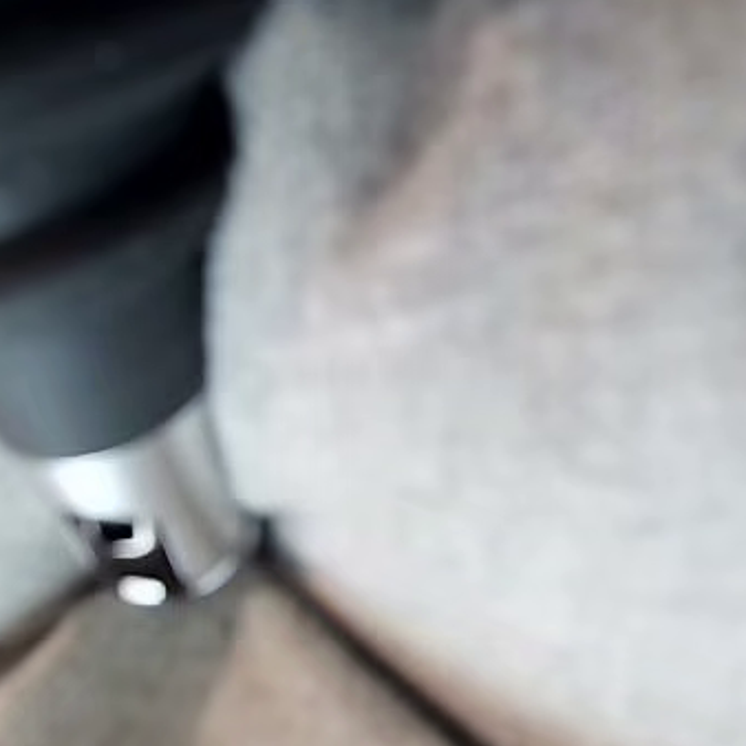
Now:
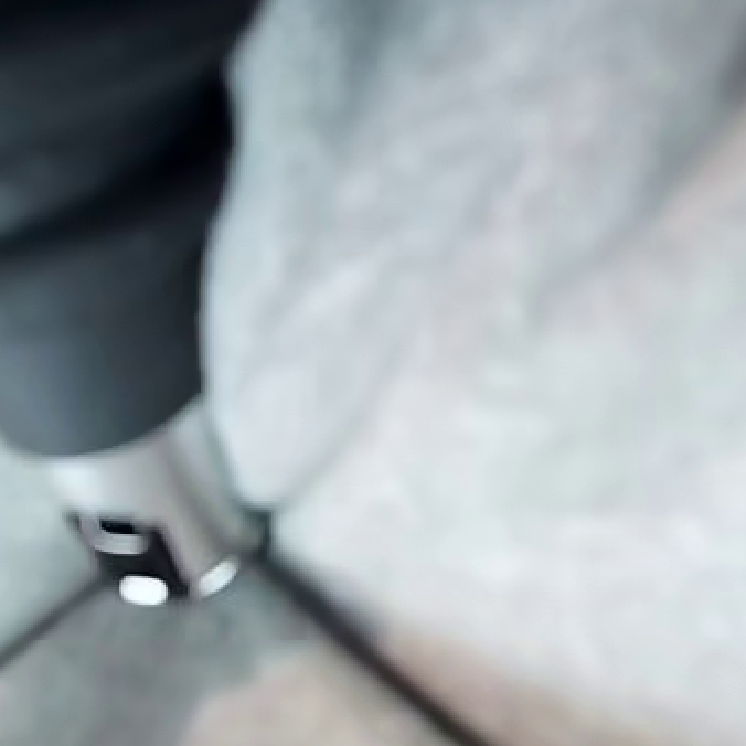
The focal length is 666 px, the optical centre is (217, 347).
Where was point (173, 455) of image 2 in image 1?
moved
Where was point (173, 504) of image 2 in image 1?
moved
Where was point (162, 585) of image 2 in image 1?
moved
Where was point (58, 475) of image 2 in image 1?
on the gripper
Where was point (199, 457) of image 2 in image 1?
moved
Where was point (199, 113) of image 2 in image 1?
on the gripper
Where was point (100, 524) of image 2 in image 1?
on the gripper
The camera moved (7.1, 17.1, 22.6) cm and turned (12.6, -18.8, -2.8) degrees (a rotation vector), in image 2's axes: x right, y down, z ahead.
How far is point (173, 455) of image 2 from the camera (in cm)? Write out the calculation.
Same point in image 1: it moved, so can't triangulate
Depth ≈ 7.7 cm
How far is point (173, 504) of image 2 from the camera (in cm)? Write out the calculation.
Same point in image 1: it moved, so can't triangulate
Depth ≈ 7.8 cm
